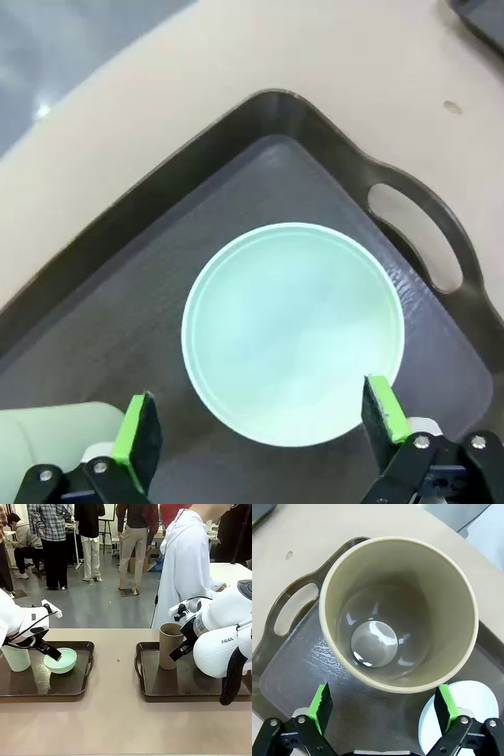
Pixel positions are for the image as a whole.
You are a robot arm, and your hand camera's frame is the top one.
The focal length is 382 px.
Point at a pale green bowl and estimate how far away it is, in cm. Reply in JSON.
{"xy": [291, 332], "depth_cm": 22.5}
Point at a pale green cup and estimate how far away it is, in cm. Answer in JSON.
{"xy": [13, 450], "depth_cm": 12.6}
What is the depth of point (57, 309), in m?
0.28
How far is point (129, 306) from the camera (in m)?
0.26
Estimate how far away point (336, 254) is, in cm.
19.7
